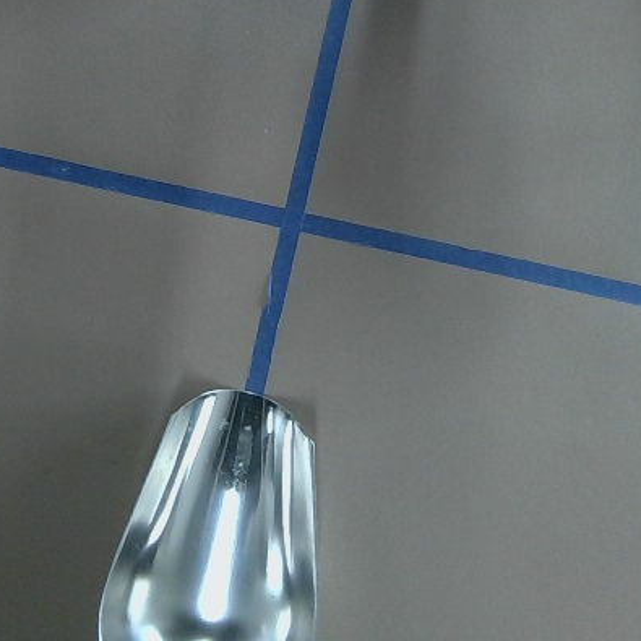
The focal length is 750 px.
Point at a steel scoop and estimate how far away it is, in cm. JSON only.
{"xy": [215, 555], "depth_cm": 35.0}
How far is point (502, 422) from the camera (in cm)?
37.7
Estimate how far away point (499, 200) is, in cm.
38.0
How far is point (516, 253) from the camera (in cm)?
37.9
